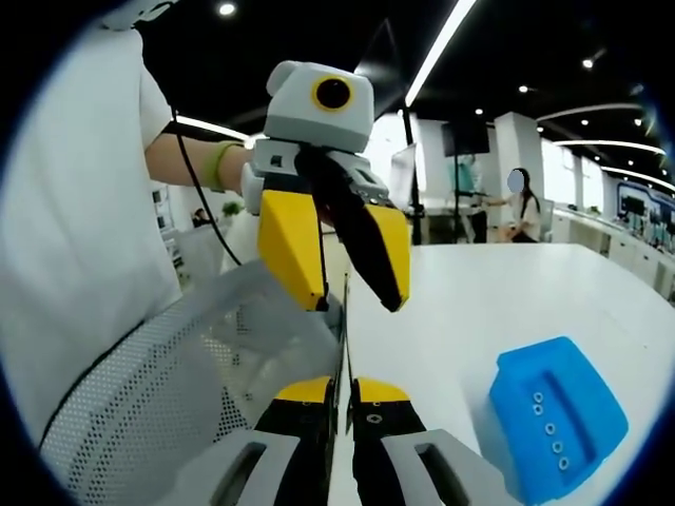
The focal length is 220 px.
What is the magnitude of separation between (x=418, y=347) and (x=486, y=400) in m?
0.124

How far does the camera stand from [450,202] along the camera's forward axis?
6.582 ft

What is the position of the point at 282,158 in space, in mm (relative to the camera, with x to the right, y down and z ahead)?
(-34, -65, 115)

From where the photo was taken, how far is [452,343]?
272 mm

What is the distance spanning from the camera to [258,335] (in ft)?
0.680

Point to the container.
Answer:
(520, 392)

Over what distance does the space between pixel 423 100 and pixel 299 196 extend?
4.481 m

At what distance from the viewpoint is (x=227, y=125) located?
10.285 ft

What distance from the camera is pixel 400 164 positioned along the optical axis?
2.694 ft

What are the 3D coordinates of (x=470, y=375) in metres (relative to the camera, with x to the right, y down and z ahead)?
(0.157, 0.126, 0.211)

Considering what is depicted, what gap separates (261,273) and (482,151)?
1878 millimetres

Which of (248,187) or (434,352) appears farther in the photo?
(434,352)

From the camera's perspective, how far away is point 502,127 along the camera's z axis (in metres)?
2.542

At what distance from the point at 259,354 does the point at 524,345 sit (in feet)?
1.146

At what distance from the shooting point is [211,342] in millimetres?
163

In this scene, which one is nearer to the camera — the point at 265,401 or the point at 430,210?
the point at 265,401

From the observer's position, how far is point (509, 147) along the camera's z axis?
2.544m

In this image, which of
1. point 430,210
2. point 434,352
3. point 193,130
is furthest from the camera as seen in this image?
point 193,130
